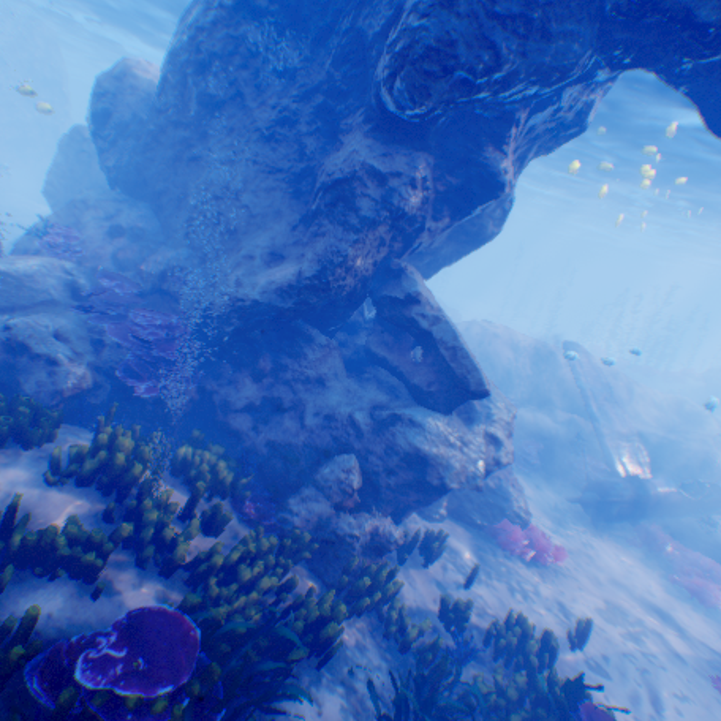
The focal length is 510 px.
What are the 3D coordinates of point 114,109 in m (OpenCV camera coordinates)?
(-7.03, -7.19, 14.15)

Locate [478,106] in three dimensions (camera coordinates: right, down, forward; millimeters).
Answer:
(2109, -4564, 8932)

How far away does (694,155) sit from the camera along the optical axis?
69.5 ft

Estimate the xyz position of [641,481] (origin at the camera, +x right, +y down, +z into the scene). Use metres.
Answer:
(9.24, 3.95, 16.92)

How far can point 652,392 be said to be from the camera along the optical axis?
80.8 ft

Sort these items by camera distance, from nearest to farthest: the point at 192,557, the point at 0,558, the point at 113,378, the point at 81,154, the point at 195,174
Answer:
the point at 0,558
the point at 192,557
the point at 113,378
the point at 195,174
the point at 81,154

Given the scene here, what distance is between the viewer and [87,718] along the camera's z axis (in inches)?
175

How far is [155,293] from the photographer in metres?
12.2

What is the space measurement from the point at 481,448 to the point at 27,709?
26.7ft

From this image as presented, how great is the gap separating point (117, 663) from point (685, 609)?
14349 millimetres

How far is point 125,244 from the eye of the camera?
13.4 meters

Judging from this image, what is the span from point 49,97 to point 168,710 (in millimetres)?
46608

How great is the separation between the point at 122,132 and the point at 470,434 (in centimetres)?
1245

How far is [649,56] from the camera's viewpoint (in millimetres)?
7802

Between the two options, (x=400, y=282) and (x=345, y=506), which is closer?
(x=345, y=506)

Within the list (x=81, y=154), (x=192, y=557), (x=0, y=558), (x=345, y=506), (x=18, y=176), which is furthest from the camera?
(x=18, y=176)

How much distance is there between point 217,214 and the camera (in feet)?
38.1

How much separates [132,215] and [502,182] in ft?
33.1

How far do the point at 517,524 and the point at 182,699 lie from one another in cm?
997

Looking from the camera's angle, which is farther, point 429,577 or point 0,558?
point 429,577

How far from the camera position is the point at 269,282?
32.0 ft

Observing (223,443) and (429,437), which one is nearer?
(429,437)

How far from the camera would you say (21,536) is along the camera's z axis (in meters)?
5.53
